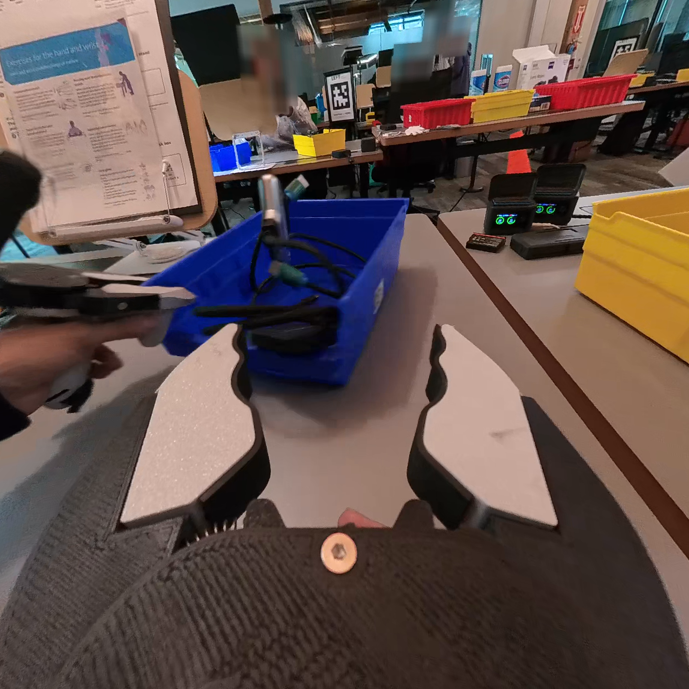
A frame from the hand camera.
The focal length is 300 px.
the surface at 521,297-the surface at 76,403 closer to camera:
surface at 76,403
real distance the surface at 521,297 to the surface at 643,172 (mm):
4295
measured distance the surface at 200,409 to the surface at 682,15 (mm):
7577
